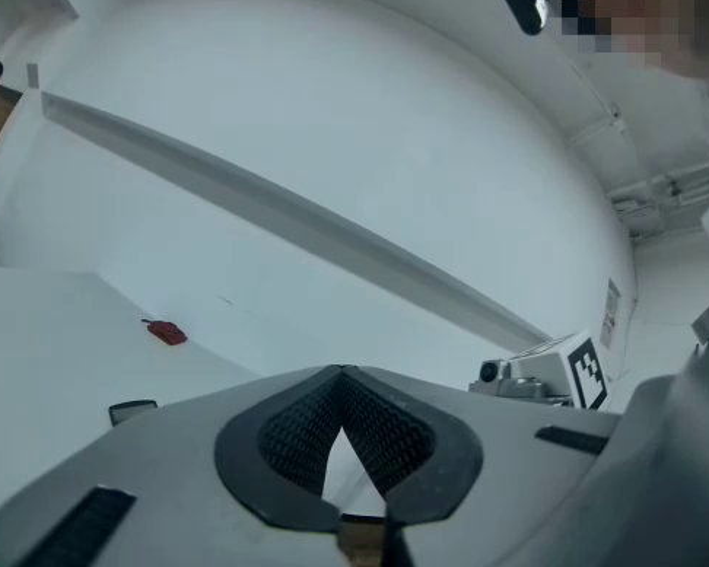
Is the spot at (x=388, y=238) less than 40 in out from the lens? (yes/no) Answer: Yes
Pick the farther one: the spot at (x=419, y=79) or the spot at (x=200, y=139). Answer: The spot at (x=419, y=79), I'd say.
Would you say the spot at (x=415, y=258) sits under 20 in away from the camera? (yes/no) Answer: No
I want the one farther from the camera, the spot at (x=474, y=136) or the spot at (x=229, y=378). Answer: My answer is the spot at (x=474, y=136).
What distance is the spot at (x=193, y=255) from the camera at? Answer: About 29.3 in.
How far is it from the spot at (x=388, y=238) over to the spot at (x=415, y=258)? Answer: I get 5.0 in.
How far apart, point to point, are the spot at (x=193, y=255) and the spot at (x=474, y=136)? Answer: Best guess: 54.7 in.
Give the 3D distance separating the spot at (x=419, y=79) and the spot at (x=200, y=139). Answer: 40.9 in
